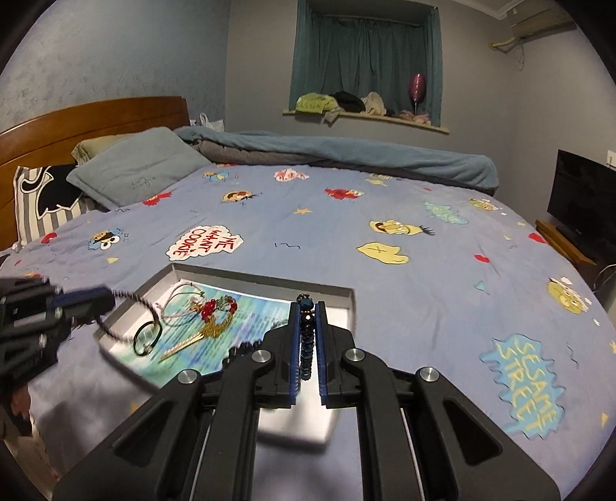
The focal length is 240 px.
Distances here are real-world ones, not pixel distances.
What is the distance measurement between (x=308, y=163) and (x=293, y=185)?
14.64 inches

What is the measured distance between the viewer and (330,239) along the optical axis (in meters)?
0.484

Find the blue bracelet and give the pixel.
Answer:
(307, 347)

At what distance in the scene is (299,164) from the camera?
1139 millimetres

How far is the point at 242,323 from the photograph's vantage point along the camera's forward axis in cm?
28.5

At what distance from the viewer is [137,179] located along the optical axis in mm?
726

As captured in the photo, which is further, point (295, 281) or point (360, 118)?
point (360, 118)

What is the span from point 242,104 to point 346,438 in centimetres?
266.7

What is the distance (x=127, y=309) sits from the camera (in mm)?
259

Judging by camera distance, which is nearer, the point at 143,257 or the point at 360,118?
the point at 143,257

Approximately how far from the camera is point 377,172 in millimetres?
1068

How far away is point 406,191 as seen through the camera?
0.829m

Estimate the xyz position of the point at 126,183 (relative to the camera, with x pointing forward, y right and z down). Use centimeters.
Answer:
(68.2, -68.0, -26.2)

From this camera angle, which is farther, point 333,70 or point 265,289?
point 333,70

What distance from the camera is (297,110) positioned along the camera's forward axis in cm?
198.2

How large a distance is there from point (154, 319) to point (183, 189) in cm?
65.6

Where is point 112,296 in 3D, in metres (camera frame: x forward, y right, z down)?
(0.130, -0.143, 0.033)

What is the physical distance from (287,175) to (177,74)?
4.912 feet
